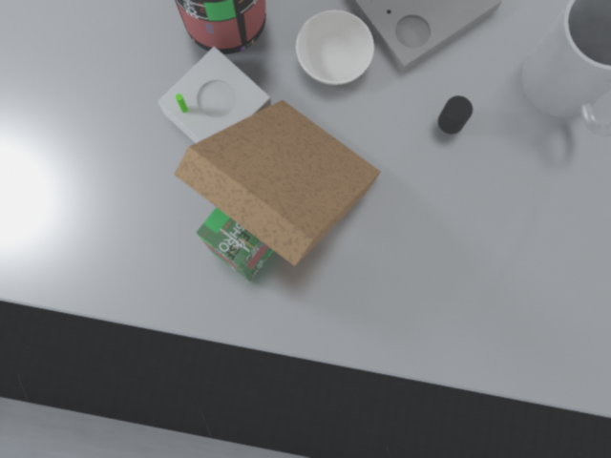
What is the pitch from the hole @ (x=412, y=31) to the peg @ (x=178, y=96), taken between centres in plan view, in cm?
21.5
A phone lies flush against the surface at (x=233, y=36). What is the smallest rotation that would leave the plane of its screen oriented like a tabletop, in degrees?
89
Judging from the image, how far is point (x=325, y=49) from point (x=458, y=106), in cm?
13.5
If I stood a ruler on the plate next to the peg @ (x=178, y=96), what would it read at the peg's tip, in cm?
3.2
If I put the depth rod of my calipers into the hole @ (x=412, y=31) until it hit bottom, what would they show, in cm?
0.6
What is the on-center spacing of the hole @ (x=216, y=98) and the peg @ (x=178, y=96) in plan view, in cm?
2.9
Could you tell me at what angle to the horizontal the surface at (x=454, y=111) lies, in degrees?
0
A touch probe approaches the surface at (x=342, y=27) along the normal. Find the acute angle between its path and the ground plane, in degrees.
37
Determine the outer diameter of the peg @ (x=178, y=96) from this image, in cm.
0.6
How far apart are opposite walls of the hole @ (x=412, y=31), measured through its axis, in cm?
3.2
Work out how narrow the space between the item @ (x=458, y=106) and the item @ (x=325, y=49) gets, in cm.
7.6
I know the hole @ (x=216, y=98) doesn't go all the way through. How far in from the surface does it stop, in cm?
0.3
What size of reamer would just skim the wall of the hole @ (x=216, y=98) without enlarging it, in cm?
3.4
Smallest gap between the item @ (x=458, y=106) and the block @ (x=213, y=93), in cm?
15.0
